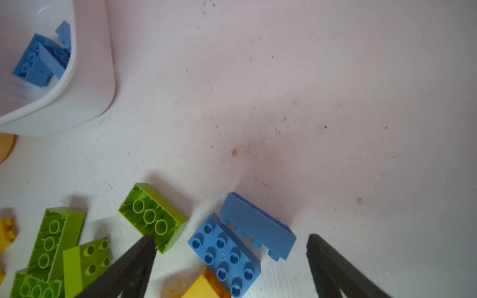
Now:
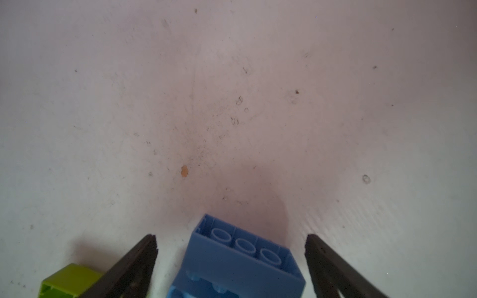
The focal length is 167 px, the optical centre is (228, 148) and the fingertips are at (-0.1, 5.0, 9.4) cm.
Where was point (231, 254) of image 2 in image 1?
[254, 209]
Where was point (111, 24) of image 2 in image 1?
[217, 49]
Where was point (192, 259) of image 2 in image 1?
[226, 209]
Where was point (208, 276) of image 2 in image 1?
[235, 221]
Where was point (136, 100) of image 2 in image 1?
[218, 99]
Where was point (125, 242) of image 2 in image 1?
[182, 184]
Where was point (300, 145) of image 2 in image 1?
[318, 162]
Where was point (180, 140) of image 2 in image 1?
[237, 132]
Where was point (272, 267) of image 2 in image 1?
[279, 225]
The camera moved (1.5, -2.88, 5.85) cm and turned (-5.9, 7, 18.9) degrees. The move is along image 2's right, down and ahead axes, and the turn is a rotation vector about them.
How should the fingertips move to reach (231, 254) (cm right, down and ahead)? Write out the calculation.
In image 1: (254, 209)
Lens distortion: small
Without the rotation = (254, 209) rotated by (5.9, -7, -18.9) degrees = (248, 182)
Parallax in y = 182 − 254 = -72 px
Pixels from centre = 182 − 148 = 34 px
Depth = (focal length × move down − pixels from centre × move ahead) ÷ parallax = (167 × (-2.88) − 34 × 5.85) ÷ (-72) = (-480.96 − 198.9) ÷ (-72) = -679.86 ÷ (-72) = 9.4 cm
Right of the camera ≈ 0.2 cm
Down from the camera ≈ 5.6 cm
Offset = (right, down, depth) − fingertips = (0.2, 5.6, 9.4) − (-0.1, 5.0, 9.4) = (0.3, 0.6, 0.0) cm
Between the fingers? yes
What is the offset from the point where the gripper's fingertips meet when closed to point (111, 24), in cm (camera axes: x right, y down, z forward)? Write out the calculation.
In image 1: (217, 49)
Lens distortion: small, but non-square pixels can throw off triangulation
Depth ≈ 13.3 cm
Right of the camera ≈ -9.3 cm
Down from the camera ≈ -9.2 cm
Offset = (right, down, depth) − fingertips = (-9.3, -9.2, 13.3) − (-0.1, 5.0, 9.4) = (-9.2, -14.2, 3.9) cm
Between the fingers? no
